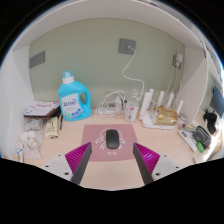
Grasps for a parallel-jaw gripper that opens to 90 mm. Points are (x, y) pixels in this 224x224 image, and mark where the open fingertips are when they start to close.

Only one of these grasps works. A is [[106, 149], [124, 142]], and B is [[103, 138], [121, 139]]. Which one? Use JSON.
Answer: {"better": "B", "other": "slips"}

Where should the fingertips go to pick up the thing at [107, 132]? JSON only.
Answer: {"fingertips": [[103, 139], [120, 139]]}

